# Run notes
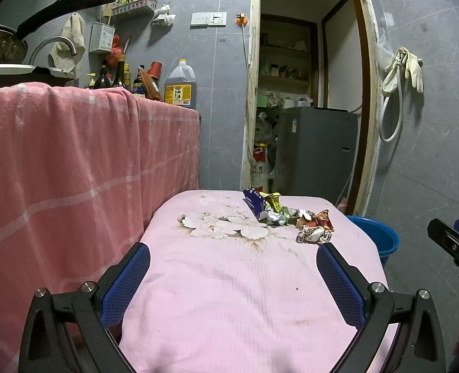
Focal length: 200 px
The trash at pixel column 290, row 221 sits 39.7 cm from the camera.
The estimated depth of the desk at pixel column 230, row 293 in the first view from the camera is 22.4 cm.
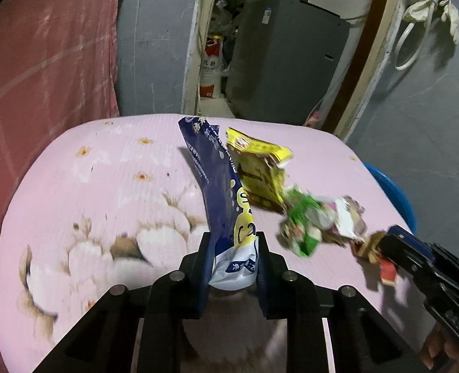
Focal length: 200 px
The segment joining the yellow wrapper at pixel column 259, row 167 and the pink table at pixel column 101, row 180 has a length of 13.3 cm.
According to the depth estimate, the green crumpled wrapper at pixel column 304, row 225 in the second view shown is 12.7 cm from the camera.
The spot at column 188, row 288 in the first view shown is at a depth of 22.7 cm.
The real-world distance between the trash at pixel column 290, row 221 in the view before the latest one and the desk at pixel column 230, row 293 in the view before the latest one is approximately 22.3 cm.
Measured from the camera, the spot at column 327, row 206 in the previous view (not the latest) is 48.4 cm away.
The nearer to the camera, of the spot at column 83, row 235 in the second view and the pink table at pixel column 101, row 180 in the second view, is the spot at column 83, row 235 in the second view.
